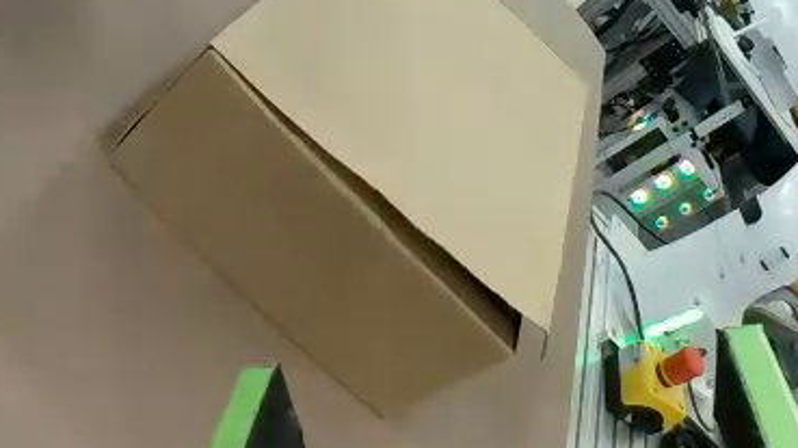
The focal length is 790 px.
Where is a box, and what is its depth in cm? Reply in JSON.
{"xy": [362, 154], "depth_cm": 31.0}
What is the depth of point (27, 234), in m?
0.26
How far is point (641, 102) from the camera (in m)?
2.89
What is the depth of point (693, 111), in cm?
288.3
